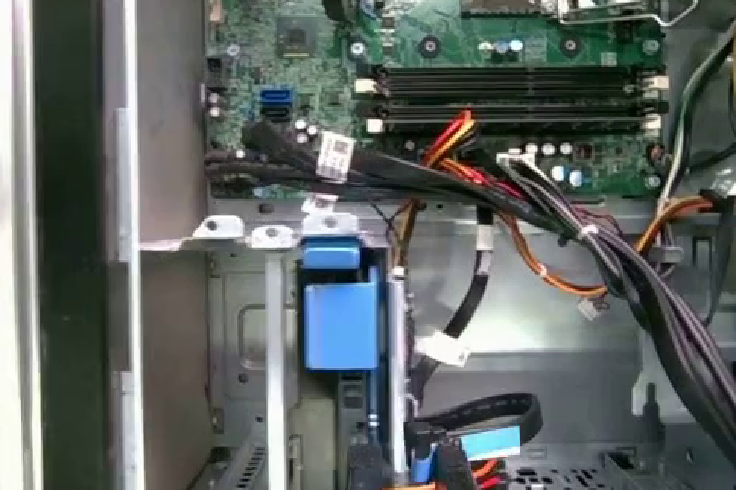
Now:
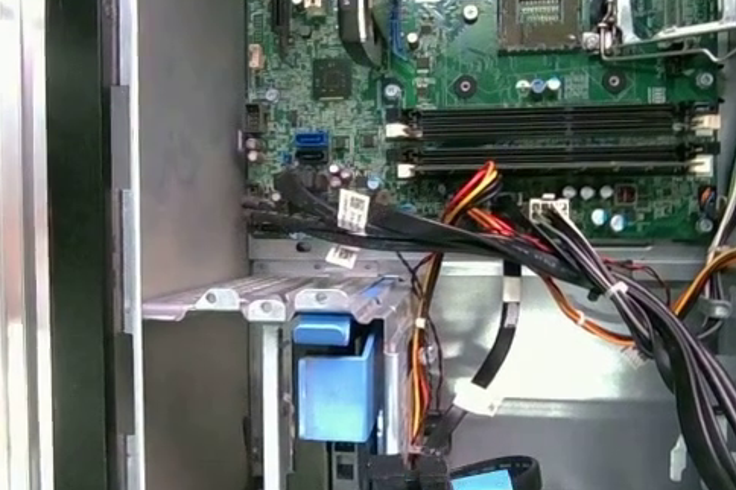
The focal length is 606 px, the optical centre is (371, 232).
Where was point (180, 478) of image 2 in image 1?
[154, 438]
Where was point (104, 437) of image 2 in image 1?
[99, 373]
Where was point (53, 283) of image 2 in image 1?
[40, 208]
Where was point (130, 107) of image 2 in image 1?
[125, 17]
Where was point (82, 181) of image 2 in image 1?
[74, 97]
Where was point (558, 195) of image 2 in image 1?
[523, 151]
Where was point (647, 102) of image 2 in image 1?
[600, 65]
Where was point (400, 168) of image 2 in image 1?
[370, 122]
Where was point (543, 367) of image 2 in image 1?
[504, 322]
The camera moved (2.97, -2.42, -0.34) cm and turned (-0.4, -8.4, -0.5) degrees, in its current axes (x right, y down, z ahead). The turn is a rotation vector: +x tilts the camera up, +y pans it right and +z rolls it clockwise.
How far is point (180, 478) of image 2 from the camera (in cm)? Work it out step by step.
In image 1: (154, 438)
Lens distortion: small
With the camera's turn undone = (154, 438) rotated by (0.4, 8.4, 0.5) degrees = (249, 424)
Parallax in x = 249 - 180 = 69 px
Pixels from centre = 249 - 371 = -122 px
Depth = (focal length * move right - pixels from centre * move ahead) / parallax = (606 * 2.97 - (-122) * (-0.34)) / 69 = (1799.82 - 41.48) / 69 = 1758.34 / 69 = 25.5 cm
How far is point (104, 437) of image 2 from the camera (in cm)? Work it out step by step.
In image 1: (99, 373)
Lens distortion: small
With the camera's turn undone = (99, 373) rotated by (0.4, 8.4, 0.5) degrees = (199, 359)
Parallax in x = 199 - 104 = 95 px
Pixels from centre = 199 - 371 = -172 px
Depth = (focal length * move right - pixels from centre * move ahead) / parallax = (606 * 2.97 - (-172) * (-0.34)) / 95 = (1799.82 - 58.48) / 95 = 1741.34 / 95 = 18.3 cm
